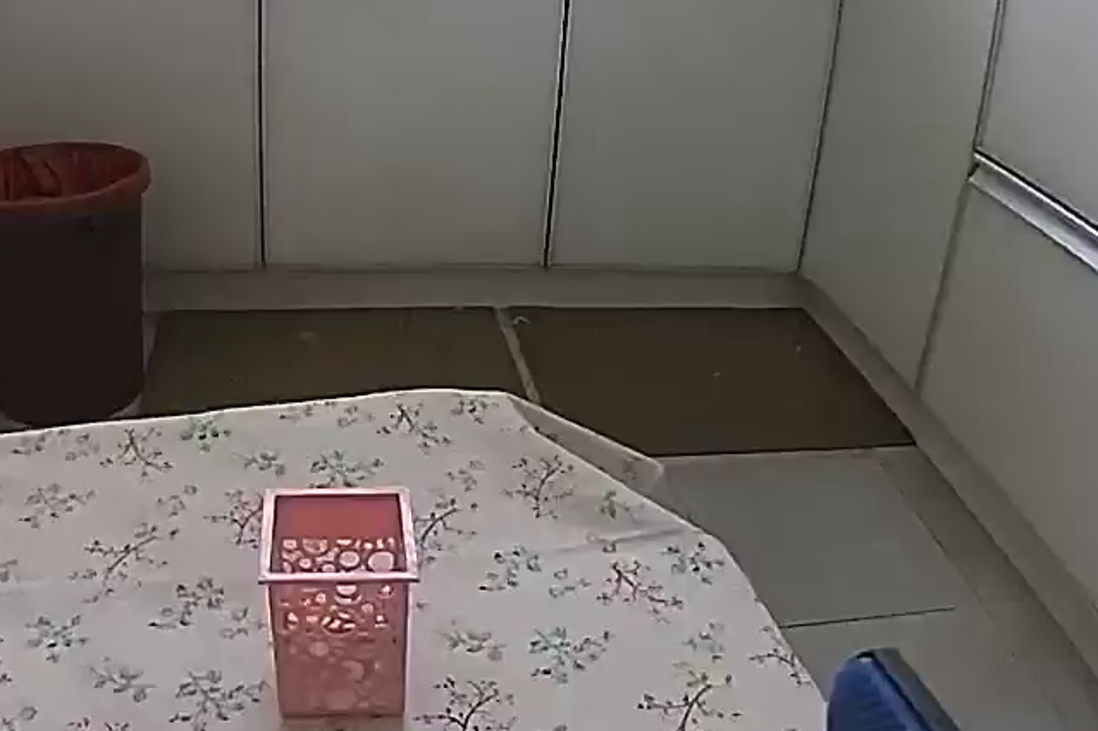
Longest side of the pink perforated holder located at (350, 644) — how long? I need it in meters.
approximately 0.122 m

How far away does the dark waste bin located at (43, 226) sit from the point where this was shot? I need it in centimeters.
approximately 112.7 cm

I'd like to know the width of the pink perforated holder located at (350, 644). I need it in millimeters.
approximately 70 mm

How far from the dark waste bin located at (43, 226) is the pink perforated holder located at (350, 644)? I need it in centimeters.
approximately 77.1 cm

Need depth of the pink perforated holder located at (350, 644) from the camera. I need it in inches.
approximately 20.5 in

